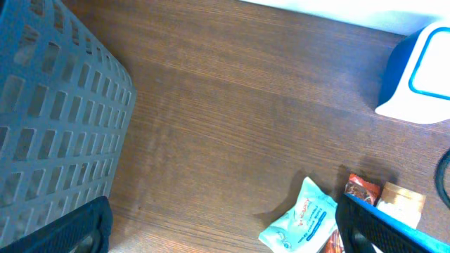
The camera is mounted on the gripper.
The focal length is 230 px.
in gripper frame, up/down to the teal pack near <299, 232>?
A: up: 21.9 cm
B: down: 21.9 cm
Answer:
B
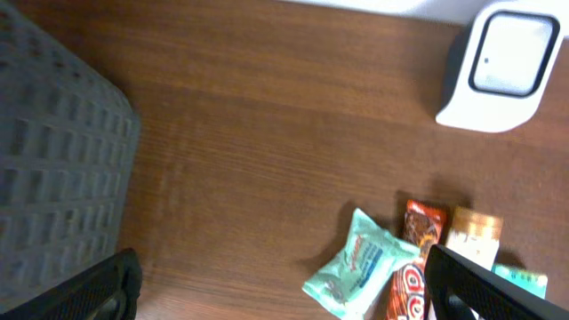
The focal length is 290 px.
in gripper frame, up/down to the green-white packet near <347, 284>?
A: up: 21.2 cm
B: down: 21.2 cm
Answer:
B
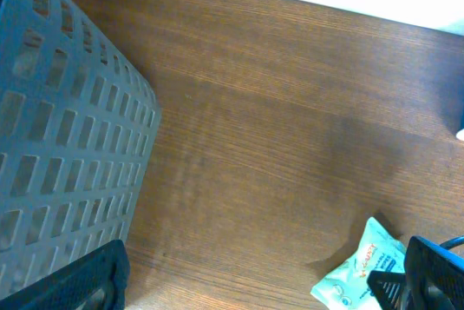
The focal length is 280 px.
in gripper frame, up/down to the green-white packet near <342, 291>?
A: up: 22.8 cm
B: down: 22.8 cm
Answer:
B
